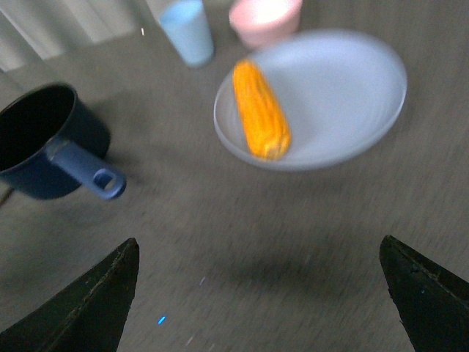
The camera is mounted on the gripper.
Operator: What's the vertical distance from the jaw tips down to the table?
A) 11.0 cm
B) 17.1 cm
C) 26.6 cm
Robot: B)
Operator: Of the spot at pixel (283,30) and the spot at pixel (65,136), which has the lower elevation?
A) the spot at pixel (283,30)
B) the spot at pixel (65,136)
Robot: A)
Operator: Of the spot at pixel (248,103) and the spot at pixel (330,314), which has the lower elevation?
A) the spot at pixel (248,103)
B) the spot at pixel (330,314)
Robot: B)
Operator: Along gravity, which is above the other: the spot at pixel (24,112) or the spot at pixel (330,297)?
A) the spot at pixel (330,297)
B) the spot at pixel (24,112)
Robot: B)
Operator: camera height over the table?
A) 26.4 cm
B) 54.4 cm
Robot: A)
